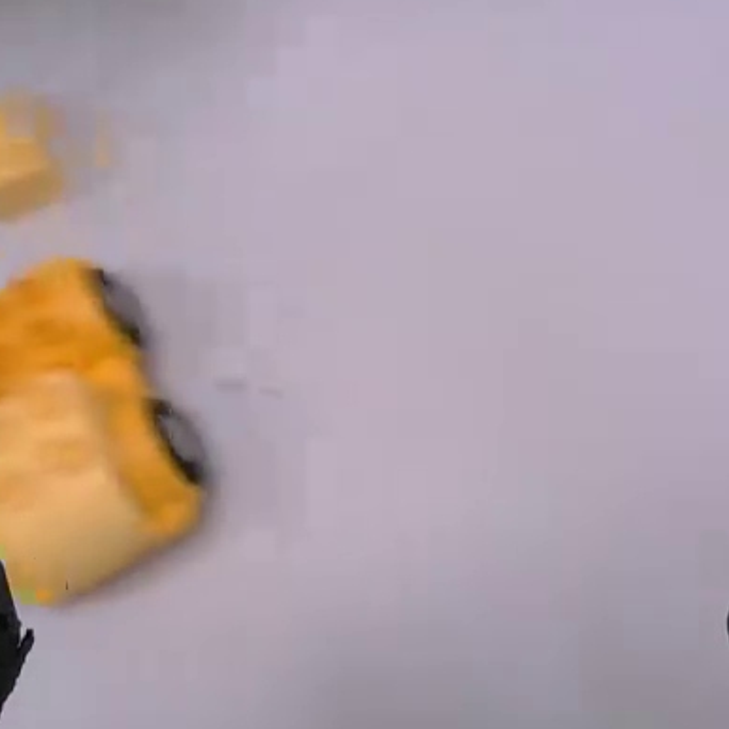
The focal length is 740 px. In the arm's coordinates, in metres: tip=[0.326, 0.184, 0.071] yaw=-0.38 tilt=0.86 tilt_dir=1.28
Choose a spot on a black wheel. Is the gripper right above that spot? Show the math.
Black wheel: at (176, 432)
Going straight down, the gripper lands at: (422, 621)
Offset right in the image ≈ -0.067 m
Offset up in the image ≈ 0.050 m
Image right, in the arm's axes = (cos(yaw), sin(yaw)) = (cos(-0.38), sin(-0.38)) = (0.929, -0.371)
Image up, in the arm's axes = (-sin(yaw), cos(yaw)) = (0.371, 0.929)
Move = offset right × image right + offset up × image up = -0.067 × (0.929, -0.371) + 0.050 × (0.371, 0.929) = (-0.044, 0.071) m
Target = tip + move = (0.326, 0.184) + (-0.044, 0.071) = (0.282, 0.255) m
Distance to move = √((-0.044)² + 0.071²) = 0.084 m
Lined up (within 0.02 m)? 0.084 ≥ 0.02, so no
